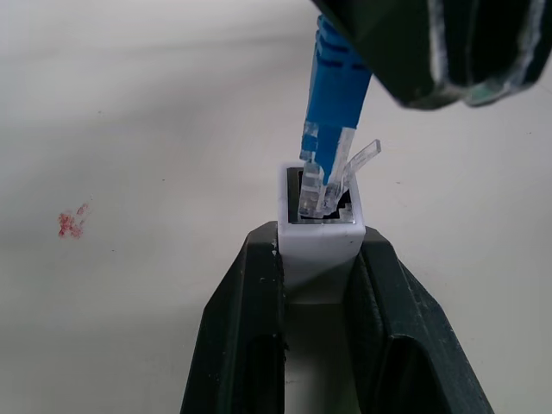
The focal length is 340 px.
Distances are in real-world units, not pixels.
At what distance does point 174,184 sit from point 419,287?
3.34 inches

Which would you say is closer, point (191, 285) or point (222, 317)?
point (222, 317)

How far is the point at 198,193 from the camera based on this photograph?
0.115 meters

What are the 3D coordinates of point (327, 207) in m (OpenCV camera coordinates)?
(0.011, 0.000, 0.070)

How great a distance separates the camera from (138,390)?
80 mm

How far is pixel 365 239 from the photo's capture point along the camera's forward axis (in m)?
0.076

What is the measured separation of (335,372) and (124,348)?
53mm

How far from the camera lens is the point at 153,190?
11.7 centimetres

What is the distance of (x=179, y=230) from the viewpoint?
0.352 ft

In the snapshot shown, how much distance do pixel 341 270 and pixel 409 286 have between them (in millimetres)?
16

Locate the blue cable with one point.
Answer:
[335, 81]

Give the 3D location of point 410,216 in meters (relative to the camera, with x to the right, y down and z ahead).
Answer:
(0.041, 0.002, 0.103)

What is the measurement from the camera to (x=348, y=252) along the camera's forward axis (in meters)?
0.074

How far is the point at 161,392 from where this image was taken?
0.262ft

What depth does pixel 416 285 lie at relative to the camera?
0.068m

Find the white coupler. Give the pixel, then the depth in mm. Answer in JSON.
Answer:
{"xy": [322, 231], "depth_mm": 70}

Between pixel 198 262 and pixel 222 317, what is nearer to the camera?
pixel 222 317

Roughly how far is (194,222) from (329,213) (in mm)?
53
